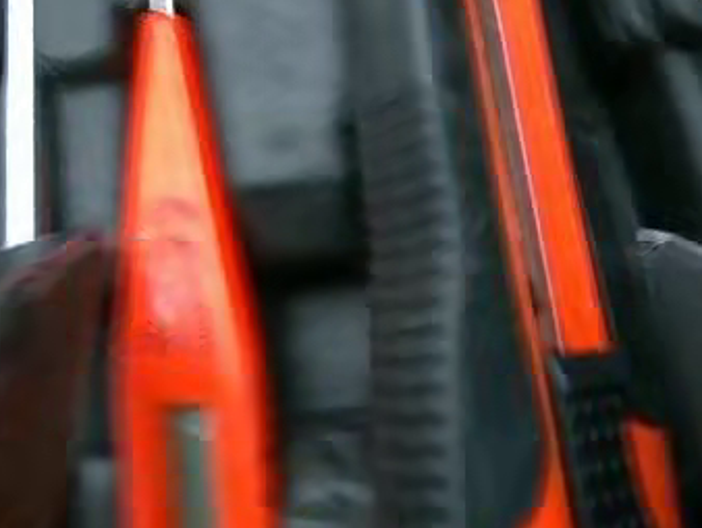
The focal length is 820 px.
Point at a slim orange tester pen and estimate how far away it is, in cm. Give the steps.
Pixel: (165, 396)
Endpoints: (119, 307), (254, 301)
Size in pixels = sqrt((254 - 119)^2 + (307 - 301)^2) = 135 px
Real size ≈ 1.7 cm
Distance from the camera = focal length * real size / size in pixels = 820 * 1.7 / 135 = 10.3 cm
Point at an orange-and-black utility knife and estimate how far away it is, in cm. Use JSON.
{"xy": [447, 229], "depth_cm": 8.6}
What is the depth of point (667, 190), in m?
0.10
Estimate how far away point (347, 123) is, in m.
0.11
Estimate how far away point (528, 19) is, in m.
0.10
